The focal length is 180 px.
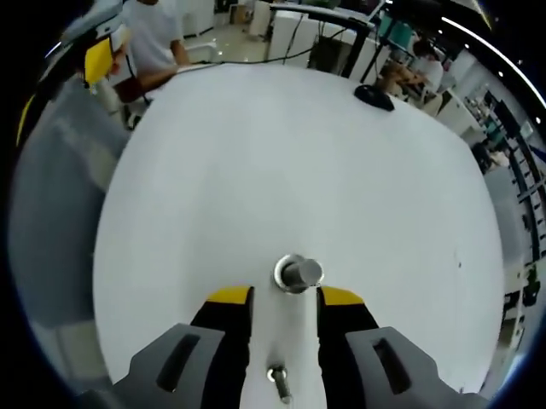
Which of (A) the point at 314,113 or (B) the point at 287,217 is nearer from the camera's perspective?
(B) the point at 287,217

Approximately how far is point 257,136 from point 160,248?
18.1cm

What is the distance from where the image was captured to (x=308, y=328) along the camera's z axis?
149mm

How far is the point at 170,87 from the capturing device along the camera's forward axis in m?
0.261

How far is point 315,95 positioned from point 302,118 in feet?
0.295

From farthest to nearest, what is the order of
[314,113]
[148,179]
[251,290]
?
1. [314,113]
2. [148,179]
3. [251,290]

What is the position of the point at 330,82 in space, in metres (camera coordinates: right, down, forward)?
(0.118, -0.289, 0.329)

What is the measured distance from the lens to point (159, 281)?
0.470ft

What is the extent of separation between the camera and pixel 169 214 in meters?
0.171

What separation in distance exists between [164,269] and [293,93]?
0.336 meters

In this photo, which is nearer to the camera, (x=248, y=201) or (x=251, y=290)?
(x=251, y=290)

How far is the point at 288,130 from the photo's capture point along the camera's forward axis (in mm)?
240

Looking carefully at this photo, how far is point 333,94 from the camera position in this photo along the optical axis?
30.5cm

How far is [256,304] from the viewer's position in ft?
0.499

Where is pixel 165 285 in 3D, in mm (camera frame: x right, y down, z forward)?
(-114, 77, 143)

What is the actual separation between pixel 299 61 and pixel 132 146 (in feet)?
6.448

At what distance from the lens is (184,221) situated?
172 millimetres

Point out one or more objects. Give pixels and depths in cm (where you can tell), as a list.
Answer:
- small bolt (277, 375)
- large bolt (298, 273): 10.9 cm
